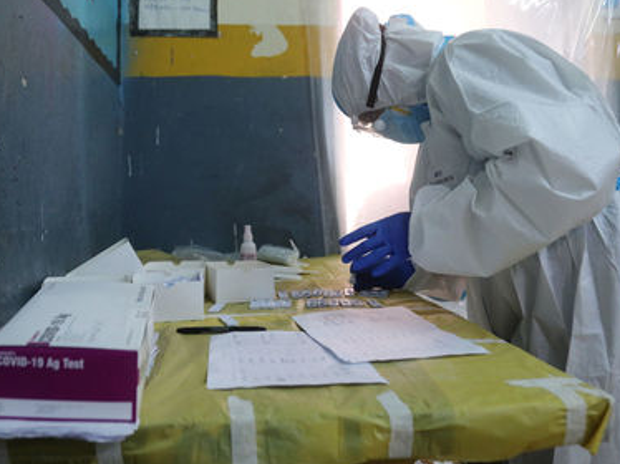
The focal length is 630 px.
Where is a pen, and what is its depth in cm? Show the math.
Location: (216, 330)
Opposite edges: (176, 330), (264, 328)
Size in pixels = √((264 − 176)² + (330 − 328)²) = 88 px
Actual size ≈ 13.7 cm
Depth = focal length × actual size ÷ size in pixels = 630 × 13.7 ÷ 88 = 98.1 cm
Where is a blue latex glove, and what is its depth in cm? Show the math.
Location: (378, 246)
Opposite edges: (345, 262), (410, 217)
Size in pixels = √((410 − 345)² + (262 − 217)²) = 79 px
Actual size ≈ 16.5 cm
Depth = focal length × actual size ÷ size in pixels = 630 × 16.5 ÷ 79 = 131.6 cm
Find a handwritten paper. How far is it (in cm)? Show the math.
Location: (382, 335)
Opposite edges: (297, 323), (486, 352)
Size in pixels = √((486 − 297)² + (352 − 323)²) = 191 px
Actual size ≈ 29.1 cm
Depth = focal length × actual size ÷ size in pixels = 630 × 29.1 ÷ 191 = 96.0 cm
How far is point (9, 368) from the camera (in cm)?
63.9
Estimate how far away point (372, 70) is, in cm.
136.4
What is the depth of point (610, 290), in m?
1.166
